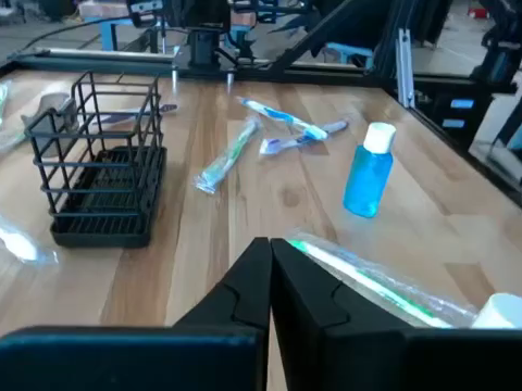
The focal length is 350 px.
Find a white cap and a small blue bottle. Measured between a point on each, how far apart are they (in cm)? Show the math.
White cap: pixel (381, 130), depth ≈ 29.5 cm
Small blue bottle: pixel (371, 164), depth ≈ 30.5 cm
Gap in the image plane ≈ 2.8 cm
Depth gap = 30.5 − 29.5 = 1.0 cm
Total distance = √(gap in the image plane² + depth gap²) = √(2.8² + 1.0²) = 3.0 cm
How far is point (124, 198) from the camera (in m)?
0.289
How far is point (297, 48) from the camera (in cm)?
67.8
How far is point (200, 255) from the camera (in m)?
0.260
